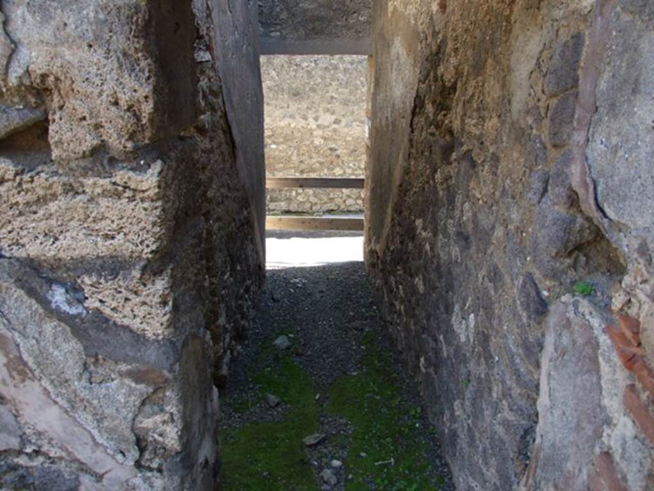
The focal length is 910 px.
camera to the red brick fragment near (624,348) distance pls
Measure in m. Approx. 2.314 meters
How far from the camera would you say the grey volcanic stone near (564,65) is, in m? Approx. 2.477 meters
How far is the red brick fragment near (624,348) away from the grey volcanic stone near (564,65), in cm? Approx. 77.2 centimeters
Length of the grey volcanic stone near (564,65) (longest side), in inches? Approx. 7.2 inches
